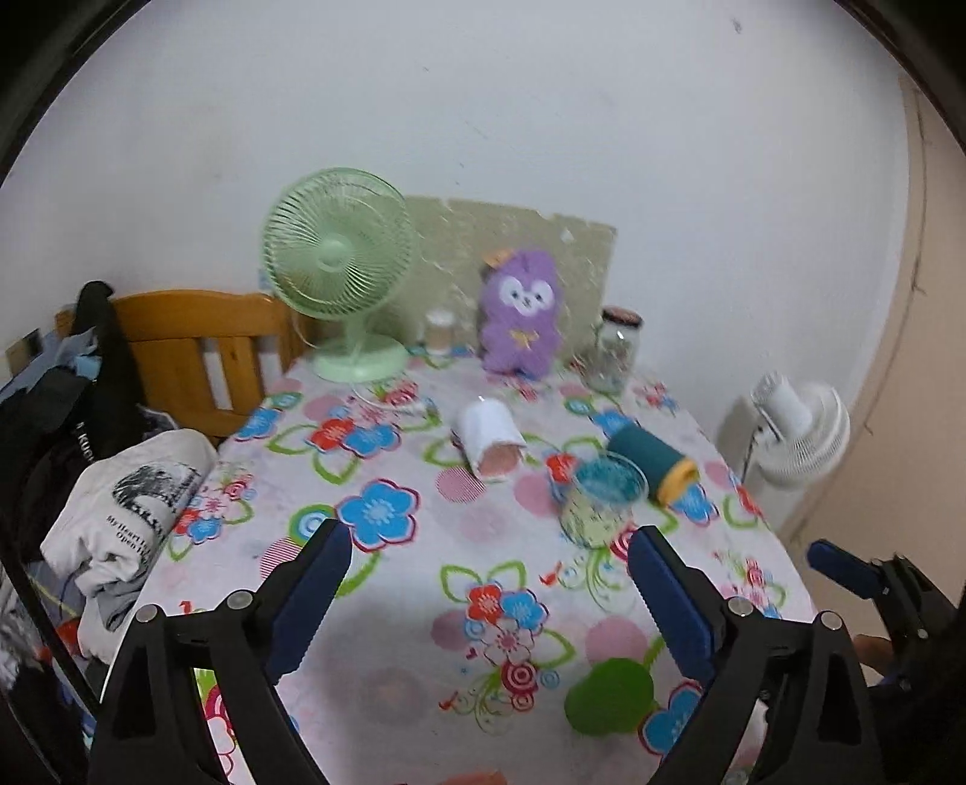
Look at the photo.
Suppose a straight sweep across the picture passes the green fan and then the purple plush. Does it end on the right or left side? Right.
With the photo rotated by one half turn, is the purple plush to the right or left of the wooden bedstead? Left.
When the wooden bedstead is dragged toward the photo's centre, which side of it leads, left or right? Right.
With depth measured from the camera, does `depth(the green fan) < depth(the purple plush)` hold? Yes.
